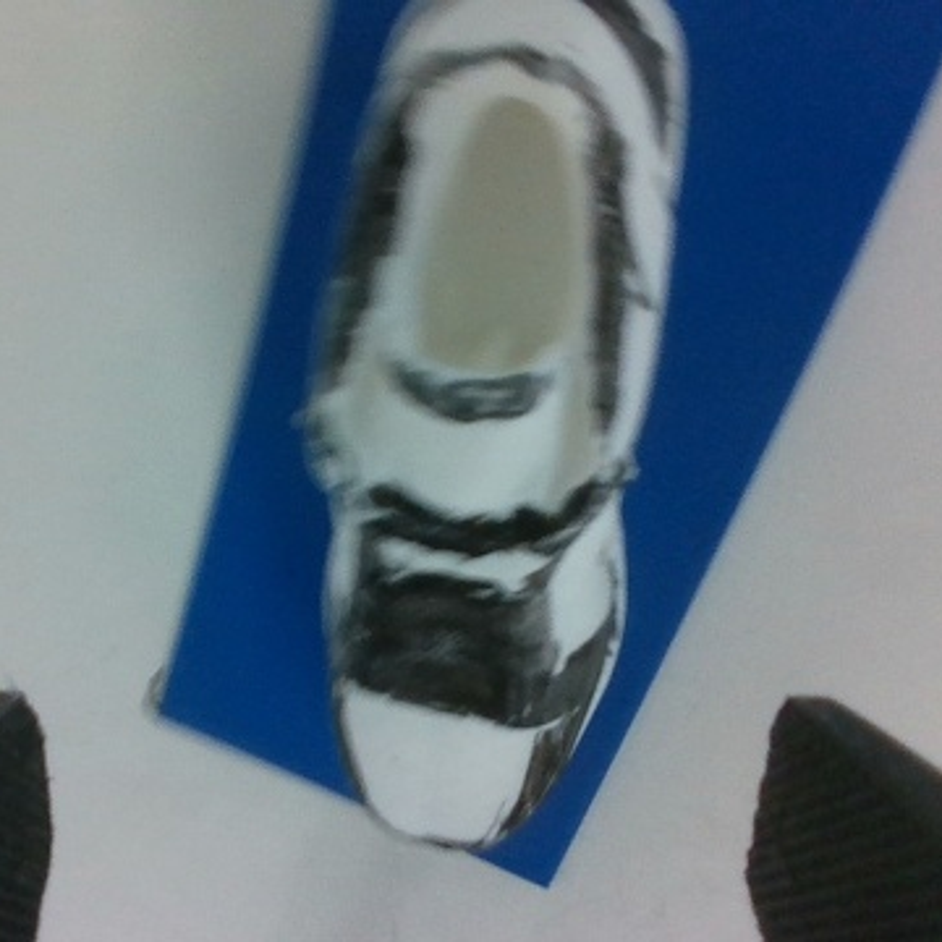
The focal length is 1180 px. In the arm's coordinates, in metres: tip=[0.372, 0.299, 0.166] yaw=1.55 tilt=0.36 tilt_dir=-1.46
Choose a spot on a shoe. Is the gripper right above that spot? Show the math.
Shoe: pixel (480, 584)
Going straight down, the gripper lands at: (548, 498)
Gap right in the image: about -0.010 m
Gap up in the image: about -0.016 m
Image right, in the arm's axes = (cos(yaw), sin(yaw)) = (cos(1.55), sin(1.55)) = (0.021, 1.000)
Image up, in the arm's axes = (-sin(yaw), cos(yaw)) = (-1.000, 0.021)
Move = gap right * image right + gap up * image up = -0.010 * (0.021, 1.000) + (-0.016) * (-1.000, 0.021) = (0.016, -0.010) m
New position = tip + move = (0.372, 0.299) + (0.016, -0.010) = (0.388, 0.289) m
Distance to move = sqrt(0.016^2 + (-0.010)^2) = 0.019 m
Lined up (within 0.02 m)? 0.019 < 0.02, so yes
